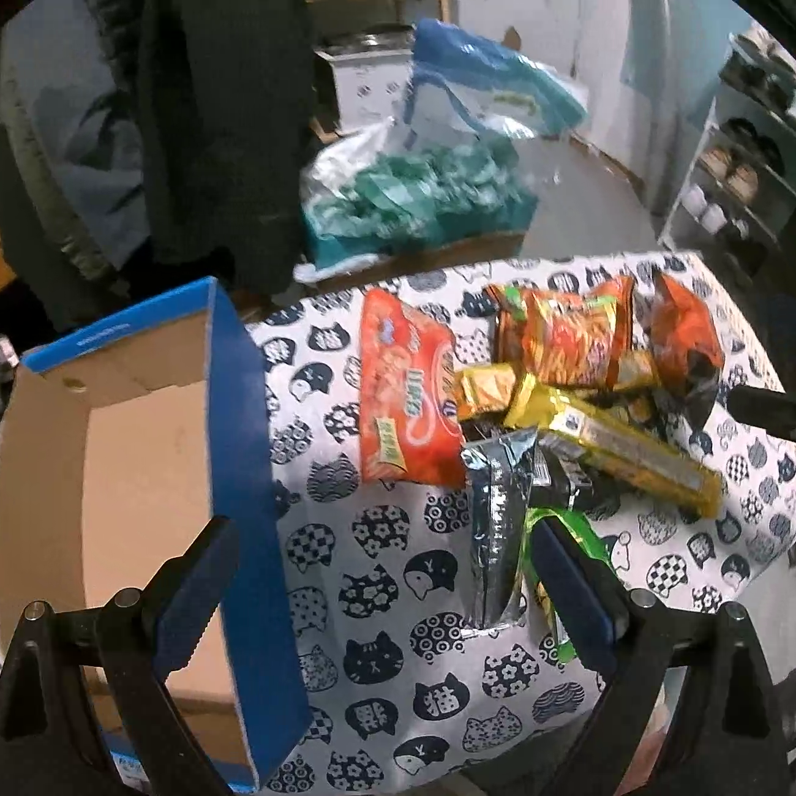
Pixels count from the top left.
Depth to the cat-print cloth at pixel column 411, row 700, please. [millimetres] roughly 200 millimetres
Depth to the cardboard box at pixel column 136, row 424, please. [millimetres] roughly 311 millimetres
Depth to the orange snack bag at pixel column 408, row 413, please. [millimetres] roughly 255 millimetres
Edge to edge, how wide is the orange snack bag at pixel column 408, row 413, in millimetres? roughly 67 millimetres
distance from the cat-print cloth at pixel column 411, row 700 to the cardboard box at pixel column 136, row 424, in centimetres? roughly 33.9 centimetres
